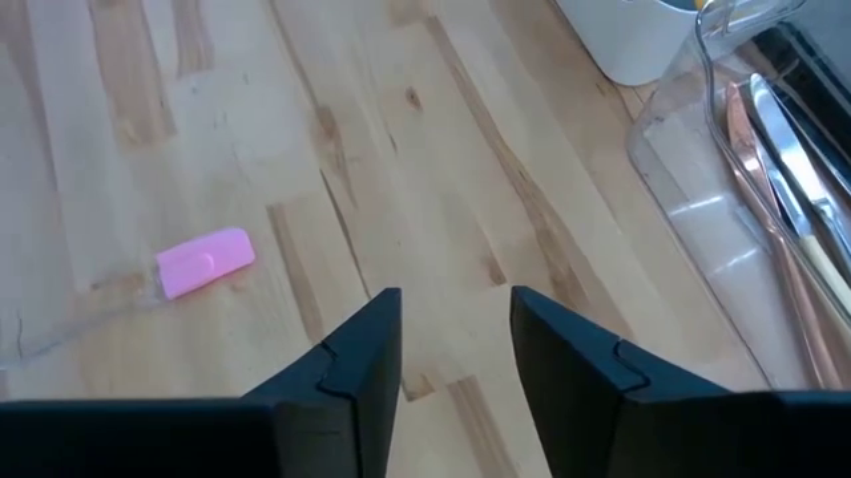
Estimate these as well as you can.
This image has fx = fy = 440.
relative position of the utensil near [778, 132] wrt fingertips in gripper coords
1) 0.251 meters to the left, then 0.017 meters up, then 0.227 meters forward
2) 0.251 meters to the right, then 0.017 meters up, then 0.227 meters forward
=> 2) 0.251 meters to the right, then 0.017 meters up, then 0.227 meters forward
